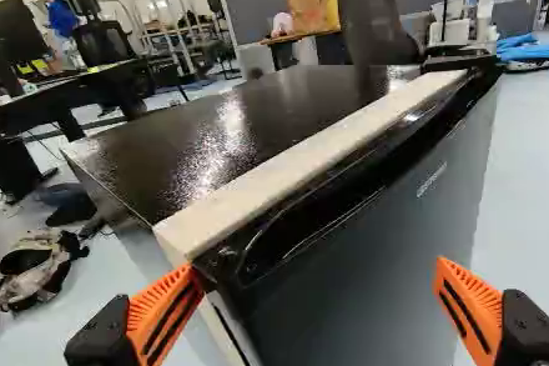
Query: I'm about to grab the bag at pixel (36, 265). How wide is it in metres? Return JSON.
Result: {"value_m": 0.29}
